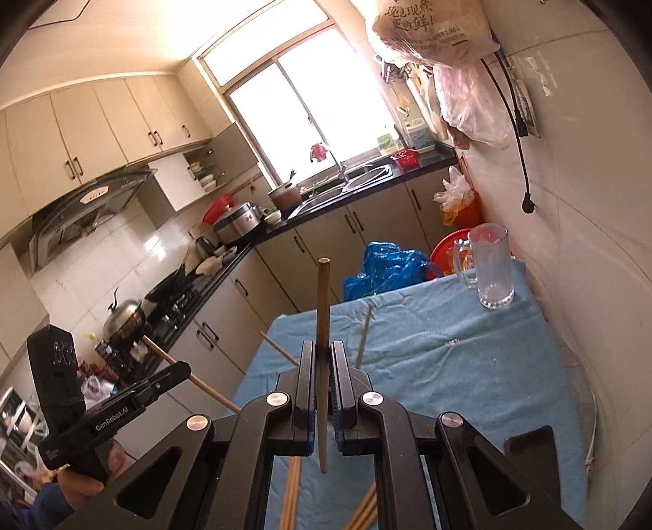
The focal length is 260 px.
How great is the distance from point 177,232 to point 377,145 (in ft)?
5.56

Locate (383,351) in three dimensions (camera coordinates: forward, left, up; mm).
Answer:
(490, -118, -173)

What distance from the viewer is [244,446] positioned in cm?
5.2

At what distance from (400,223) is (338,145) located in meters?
0.88

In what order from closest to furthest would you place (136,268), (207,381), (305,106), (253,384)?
(253,384) → (207,381) → (136,268) → (305,106)

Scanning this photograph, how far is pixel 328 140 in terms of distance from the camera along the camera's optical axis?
6.133ft

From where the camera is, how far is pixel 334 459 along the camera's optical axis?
0.33 meters

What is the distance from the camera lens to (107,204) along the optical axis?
3.487 feet

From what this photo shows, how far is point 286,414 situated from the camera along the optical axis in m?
0.07

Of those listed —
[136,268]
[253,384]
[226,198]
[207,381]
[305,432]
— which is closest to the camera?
[305,432]

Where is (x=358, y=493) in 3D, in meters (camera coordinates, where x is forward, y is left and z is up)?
(0.258, -0.051, -0.328)

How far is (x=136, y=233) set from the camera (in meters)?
1.44

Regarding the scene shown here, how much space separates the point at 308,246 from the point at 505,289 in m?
1.37

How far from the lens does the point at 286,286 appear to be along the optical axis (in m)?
1.92

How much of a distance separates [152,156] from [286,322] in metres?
1.46

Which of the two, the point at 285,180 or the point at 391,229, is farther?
the point at 285,180

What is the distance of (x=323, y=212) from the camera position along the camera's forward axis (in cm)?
153.9

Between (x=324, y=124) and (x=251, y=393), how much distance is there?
75.09 inches

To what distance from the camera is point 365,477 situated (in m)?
0.28

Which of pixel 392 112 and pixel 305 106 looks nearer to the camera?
pixel 392 112

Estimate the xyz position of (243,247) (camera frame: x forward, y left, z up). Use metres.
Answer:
(1.750, 0.582, 0.131)

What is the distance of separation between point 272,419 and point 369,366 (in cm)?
44.9

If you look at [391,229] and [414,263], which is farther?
[391,229]
